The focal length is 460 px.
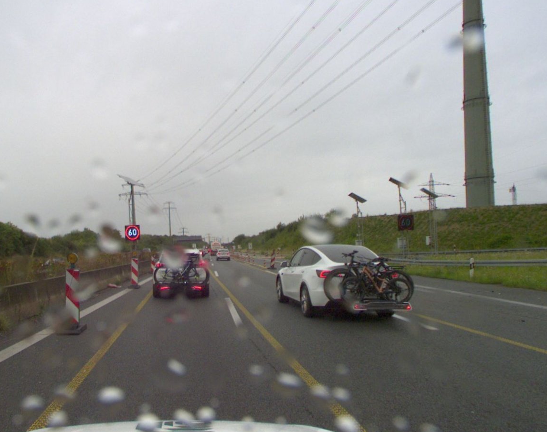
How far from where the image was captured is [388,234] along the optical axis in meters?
73.4

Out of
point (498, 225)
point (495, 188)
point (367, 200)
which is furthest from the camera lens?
point (495, 188)

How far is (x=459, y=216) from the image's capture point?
66.1 m

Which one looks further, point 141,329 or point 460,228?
point 460,228

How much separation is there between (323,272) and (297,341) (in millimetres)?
2303

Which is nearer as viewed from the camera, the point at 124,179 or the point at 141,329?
the point at 141,329

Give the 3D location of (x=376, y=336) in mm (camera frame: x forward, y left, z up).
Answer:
(8287, -1627, -2014)

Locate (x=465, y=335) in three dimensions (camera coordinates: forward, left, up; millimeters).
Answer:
(8560, -3054, -2000)

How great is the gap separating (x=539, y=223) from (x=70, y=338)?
59.6m

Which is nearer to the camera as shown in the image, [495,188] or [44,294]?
[44,294]

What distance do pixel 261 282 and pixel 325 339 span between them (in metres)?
12.9

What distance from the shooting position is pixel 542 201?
206 ft

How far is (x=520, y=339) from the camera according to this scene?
27.4 feet

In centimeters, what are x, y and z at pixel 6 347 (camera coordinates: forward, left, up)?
(643, 417, -203)

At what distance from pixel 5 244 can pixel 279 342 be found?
71072mm

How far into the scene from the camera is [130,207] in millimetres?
33583

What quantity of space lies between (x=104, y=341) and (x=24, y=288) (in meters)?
3.65

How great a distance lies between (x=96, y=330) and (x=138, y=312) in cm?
253

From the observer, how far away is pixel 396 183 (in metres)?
37.8

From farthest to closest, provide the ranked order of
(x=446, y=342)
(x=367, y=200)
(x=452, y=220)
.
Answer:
(x=452, y=220)
(x=367, y=200)
(x=446, y=342)

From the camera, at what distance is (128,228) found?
33.1 meters

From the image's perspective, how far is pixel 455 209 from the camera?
68579 mm

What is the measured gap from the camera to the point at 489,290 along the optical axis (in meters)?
16.9
